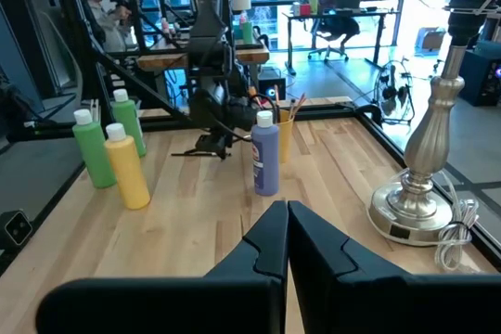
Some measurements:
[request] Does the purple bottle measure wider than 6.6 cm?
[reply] No
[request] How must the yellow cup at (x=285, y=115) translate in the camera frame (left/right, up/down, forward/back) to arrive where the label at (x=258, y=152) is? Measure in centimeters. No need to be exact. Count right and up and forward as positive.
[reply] -6, -9, -12
